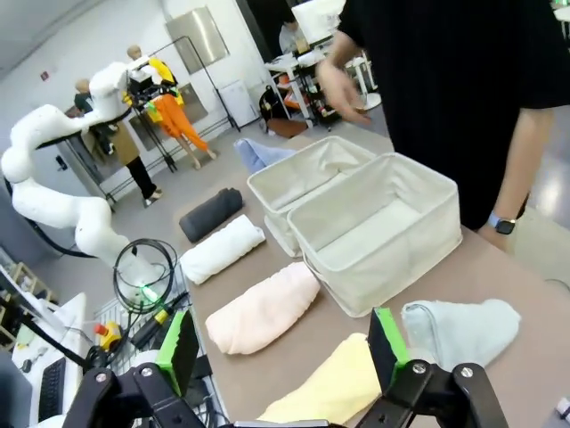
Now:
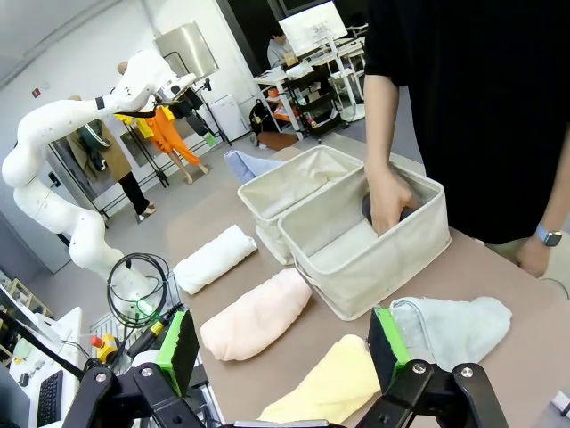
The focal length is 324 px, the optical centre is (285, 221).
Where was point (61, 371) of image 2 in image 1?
[63, 358]
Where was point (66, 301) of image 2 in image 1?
[71, 285]
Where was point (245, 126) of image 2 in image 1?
[254, 112]
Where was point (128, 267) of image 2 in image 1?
[134, 253]
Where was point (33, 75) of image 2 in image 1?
[42, 58]
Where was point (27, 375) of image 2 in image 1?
[29, 362]
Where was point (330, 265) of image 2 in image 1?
[339, 259]
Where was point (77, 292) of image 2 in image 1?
[82, 275]
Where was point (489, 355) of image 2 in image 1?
[497, 359]
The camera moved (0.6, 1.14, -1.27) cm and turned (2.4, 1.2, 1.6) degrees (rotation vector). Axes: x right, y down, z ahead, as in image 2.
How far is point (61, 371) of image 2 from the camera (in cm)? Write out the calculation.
Same point in image 1: (63, 358)
Lens distortion: too large to triangulate
Estimated depth ≈ 86.9 cm
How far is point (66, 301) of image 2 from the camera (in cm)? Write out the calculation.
Same point in image 1: (71, 285)
Lens distortion: too large to triangulate
Estimated depth ≈ 296.7 cm
